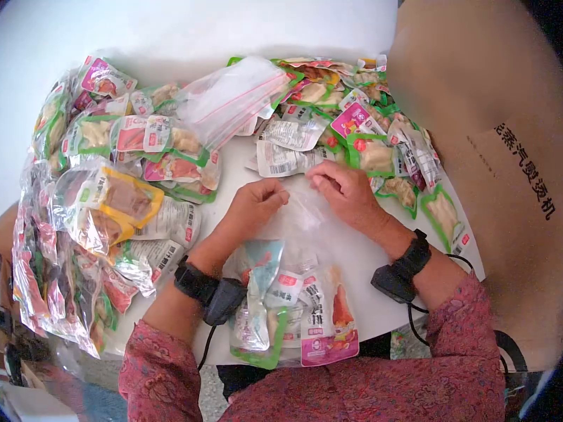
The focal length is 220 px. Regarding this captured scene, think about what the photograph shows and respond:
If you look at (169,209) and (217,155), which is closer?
(169,209)

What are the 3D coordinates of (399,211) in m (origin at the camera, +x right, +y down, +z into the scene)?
(0.201, 0.001, 0.331)

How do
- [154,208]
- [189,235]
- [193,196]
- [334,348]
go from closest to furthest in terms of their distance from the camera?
[334,348] → [154,208] → [189,235] → [193,196]

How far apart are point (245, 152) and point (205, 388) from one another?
1130mm

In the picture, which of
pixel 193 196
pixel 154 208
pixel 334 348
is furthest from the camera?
pixel 193 196

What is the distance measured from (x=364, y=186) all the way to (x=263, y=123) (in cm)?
25.5

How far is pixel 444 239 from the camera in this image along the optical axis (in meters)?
0.304

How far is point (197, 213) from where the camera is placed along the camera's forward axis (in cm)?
33.3

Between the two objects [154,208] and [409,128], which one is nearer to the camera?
[154,208]

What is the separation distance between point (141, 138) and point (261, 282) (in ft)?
0.960

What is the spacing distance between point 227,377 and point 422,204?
1.792ft

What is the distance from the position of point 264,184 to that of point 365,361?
334 mm

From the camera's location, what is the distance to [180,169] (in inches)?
12.67

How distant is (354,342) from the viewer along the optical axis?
23.9cm

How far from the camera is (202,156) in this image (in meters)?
0.342

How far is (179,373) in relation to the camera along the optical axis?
19.3 cm

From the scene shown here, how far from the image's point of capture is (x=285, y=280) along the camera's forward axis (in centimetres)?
27.7

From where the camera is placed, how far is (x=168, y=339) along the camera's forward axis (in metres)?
0.210

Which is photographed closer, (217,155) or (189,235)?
(189,235)

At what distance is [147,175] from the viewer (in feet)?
0.992

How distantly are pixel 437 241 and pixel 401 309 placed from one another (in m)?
0.137

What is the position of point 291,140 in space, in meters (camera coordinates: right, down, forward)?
(0.018, -0.127, 0.380)

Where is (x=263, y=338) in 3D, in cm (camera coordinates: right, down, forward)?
(-1.9, 15.3, 22.7)
